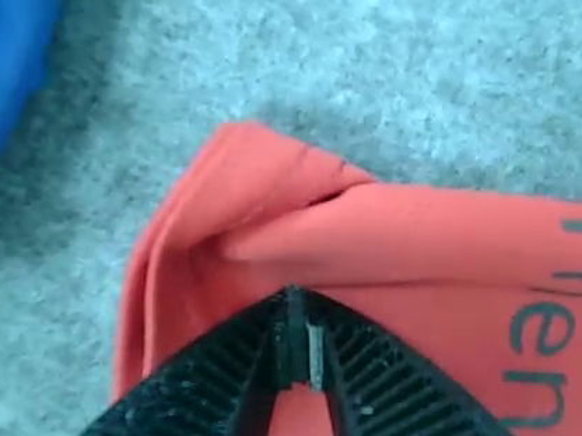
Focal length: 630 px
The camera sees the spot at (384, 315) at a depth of 120mm.
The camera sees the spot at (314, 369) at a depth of 115mm.
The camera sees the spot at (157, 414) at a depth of 93mm.
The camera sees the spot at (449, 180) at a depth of 114mm.
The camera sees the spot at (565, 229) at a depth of 110mm.
